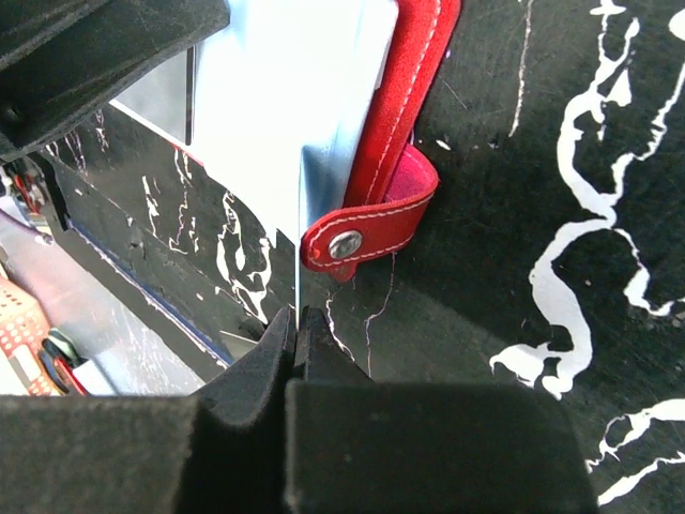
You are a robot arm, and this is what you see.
range delta the spot at pixel (504, 348) minus the spot at pixel (451, 145): 2.2 cm.
the red snap strap at (373, 229) camera range: 12.2 cm.
estimated depth of the spot at pixel (187, 467): 3.5 cm.
distance to the spot at pixel (97, 346) minus distance to the spot at pixel (143, 224): 27.4 cm.
the spot at pixel (179, 145) observed depth: 20.2 cm.
camera range to the spot at pixel (466, 38): 11.2 cm.
